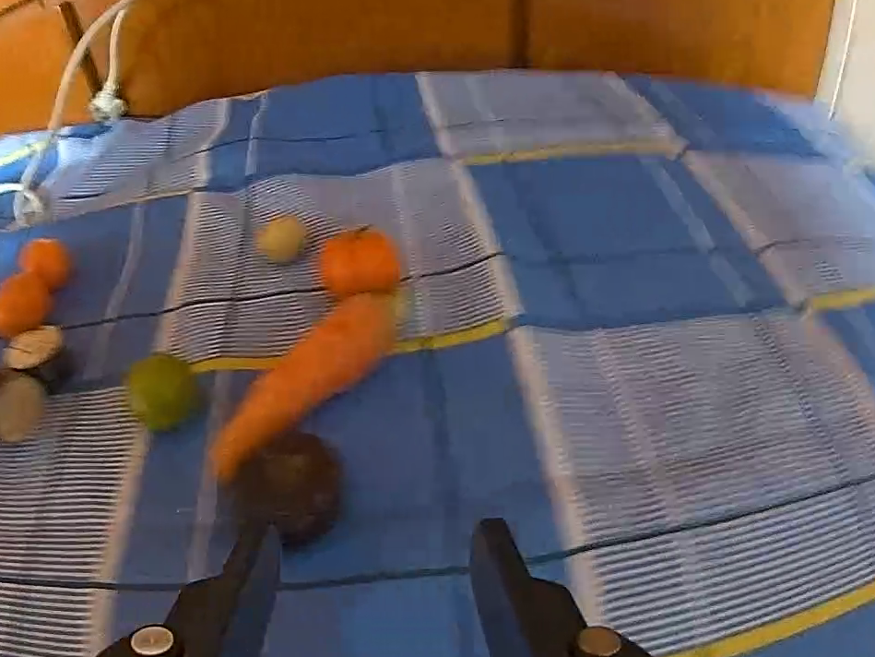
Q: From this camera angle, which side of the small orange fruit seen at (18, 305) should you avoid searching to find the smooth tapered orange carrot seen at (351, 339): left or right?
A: left
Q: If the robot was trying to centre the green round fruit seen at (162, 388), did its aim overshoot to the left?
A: no
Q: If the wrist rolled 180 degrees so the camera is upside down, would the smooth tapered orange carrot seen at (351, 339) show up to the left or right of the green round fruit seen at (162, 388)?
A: left
